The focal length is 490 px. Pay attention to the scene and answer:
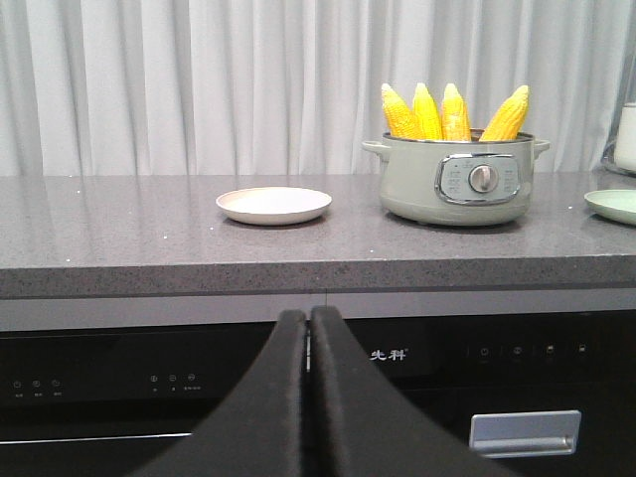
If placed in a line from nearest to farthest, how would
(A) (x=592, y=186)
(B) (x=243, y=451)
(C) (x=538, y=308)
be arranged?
(B) (x=243, y=451)
(C) (x=538, y=308)
(A) (x=592, y=186)

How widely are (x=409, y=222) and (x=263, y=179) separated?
47.5 centimetres

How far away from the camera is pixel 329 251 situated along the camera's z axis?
25.82 inches

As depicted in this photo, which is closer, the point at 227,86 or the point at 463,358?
the point at 463,358

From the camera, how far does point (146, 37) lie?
1120 millimetres

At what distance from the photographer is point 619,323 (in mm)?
683

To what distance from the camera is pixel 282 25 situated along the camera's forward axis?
3.741ft

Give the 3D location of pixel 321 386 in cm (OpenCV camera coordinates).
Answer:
(0.3, 3.1, 9.0)

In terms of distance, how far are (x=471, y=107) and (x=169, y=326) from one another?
2.945 feet

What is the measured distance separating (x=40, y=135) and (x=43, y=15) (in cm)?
27.2

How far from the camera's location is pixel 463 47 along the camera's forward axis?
1174 mm

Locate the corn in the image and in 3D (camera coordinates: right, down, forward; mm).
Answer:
[452, 111], at (257, -186, 867)

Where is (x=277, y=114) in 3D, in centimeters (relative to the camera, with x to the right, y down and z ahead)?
(-6.8, -24.9, 118.9)

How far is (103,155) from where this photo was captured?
119.4 centimetres

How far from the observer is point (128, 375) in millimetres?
652

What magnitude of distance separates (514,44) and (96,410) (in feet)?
3.747

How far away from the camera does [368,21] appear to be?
3.676 ft

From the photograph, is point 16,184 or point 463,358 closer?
point 463,358
